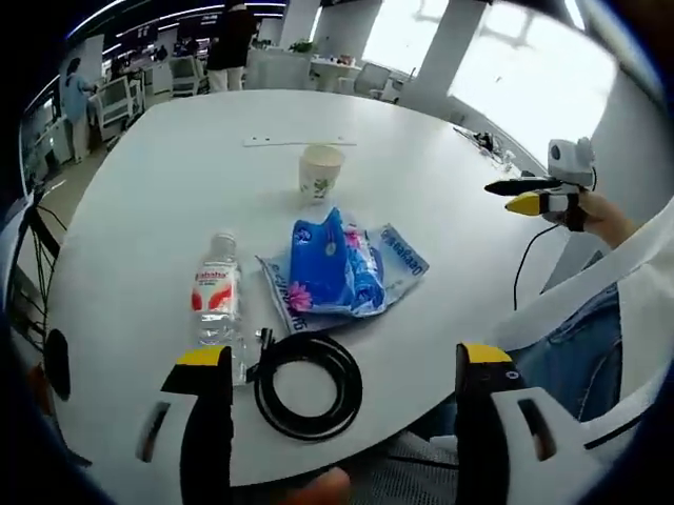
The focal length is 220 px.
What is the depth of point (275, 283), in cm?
23.4
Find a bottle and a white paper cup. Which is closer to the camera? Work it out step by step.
Bottle: pixel (216, 294), depth: about 17.7 cm
White paper cup: pixel (321, 162), depth: about 31.4 cm
Compare the depths: 17.7 < 31.4
Closer to the camera: bottle
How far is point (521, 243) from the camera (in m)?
0.51
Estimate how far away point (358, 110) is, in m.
0.78
